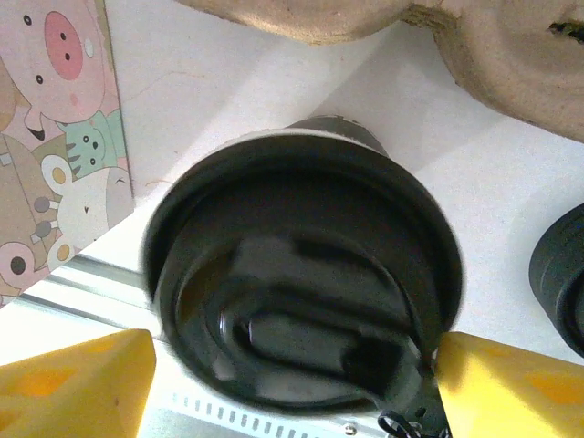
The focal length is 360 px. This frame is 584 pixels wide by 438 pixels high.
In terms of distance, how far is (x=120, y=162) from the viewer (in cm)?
22.2

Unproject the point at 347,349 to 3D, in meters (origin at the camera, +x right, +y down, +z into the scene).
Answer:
(0.013, 0.030, 0.082)

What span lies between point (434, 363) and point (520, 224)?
140 millimetres

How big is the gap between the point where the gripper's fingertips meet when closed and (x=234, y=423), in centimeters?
27.7

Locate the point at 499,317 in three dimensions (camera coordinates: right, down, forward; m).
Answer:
(0.132, 0.062, 0.224)

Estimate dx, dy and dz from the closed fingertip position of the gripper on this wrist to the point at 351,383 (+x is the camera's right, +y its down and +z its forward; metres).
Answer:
(0.013, 0.006, -0.008)

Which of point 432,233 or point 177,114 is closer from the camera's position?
point 432,233

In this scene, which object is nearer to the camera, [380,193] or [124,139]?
[380,193]

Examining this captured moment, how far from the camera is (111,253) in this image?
0.859 ft

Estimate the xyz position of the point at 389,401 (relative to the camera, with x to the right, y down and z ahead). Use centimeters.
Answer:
(2.4, 4.5, 8.7)

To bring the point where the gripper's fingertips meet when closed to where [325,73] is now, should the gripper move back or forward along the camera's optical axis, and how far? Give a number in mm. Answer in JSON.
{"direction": "forward", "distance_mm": 90}

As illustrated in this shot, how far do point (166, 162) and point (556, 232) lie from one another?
0.739 ft

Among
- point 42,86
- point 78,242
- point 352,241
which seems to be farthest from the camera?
point 78,242

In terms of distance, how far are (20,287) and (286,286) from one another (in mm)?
148

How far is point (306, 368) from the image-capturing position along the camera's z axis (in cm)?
8.6

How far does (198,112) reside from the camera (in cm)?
20.6

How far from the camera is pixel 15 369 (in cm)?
7.0

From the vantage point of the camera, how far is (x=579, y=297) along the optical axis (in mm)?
172

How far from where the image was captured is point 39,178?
16.6 centimetres

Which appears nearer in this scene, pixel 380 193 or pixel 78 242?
pixel 380 193

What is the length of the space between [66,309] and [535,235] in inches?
13.65

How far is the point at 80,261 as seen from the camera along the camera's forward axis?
0.893 ft

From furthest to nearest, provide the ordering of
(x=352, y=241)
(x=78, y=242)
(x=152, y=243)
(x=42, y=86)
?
(x=78, y=242)
(x=42, y=86)
(x=152, y=243)
(x=352, y=241)

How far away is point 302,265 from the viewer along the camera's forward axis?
0.075m

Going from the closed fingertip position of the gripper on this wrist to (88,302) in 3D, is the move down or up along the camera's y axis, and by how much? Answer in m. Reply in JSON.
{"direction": "down", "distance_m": 0.034}

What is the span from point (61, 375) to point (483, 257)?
0.211 meters

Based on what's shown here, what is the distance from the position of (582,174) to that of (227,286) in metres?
0.195
